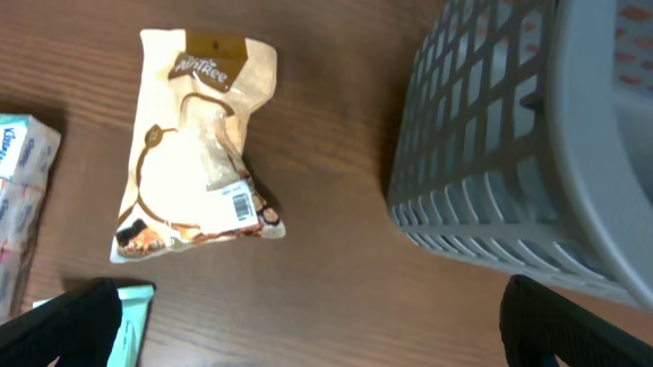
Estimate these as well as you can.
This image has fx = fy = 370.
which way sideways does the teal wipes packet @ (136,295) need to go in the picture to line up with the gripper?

Right.

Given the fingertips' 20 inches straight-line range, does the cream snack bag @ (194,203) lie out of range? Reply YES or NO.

NO.

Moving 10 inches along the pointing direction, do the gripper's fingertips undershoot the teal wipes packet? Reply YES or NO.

NO.

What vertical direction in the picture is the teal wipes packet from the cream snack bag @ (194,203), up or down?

Down.

